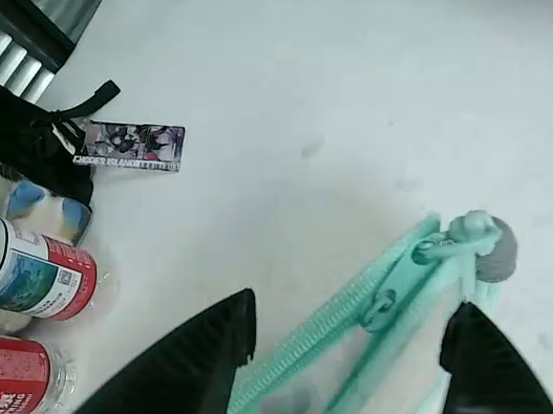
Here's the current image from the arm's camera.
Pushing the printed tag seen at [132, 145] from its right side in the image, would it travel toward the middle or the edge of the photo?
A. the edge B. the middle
A. the edge
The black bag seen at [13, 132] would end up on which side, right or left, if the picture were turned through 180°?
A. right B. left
A. right
